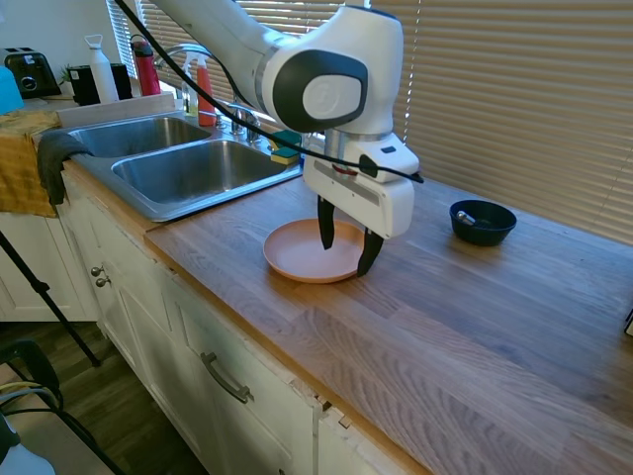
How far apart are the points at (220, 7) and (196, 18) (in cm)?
2.9
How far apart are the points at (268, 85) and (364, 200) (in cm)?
19.3
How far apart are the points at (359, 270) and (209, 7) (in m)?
0.384
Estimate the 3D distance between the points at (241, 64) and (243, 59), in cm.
0.6
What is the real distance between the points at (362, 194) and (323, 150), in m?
0.094
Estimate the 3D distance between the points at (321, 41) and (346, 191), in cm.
20.1
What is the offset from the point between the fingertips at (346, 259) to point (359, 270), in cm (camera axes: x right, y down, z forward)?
1.6, 1.4, -4.0
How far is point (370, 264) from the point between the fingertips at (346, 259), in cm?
5.5
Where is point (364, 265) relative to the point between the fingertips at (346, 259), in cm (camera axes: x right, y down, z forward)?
2.2, 0.6, -5.4
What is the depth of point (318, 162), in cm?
57.9
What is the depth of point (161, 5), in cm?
38.9
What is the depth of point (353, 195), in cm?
53.1
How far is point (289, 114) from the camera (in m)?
0.403
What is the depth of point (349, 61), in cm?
40.1
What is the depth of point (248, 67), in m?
0.443
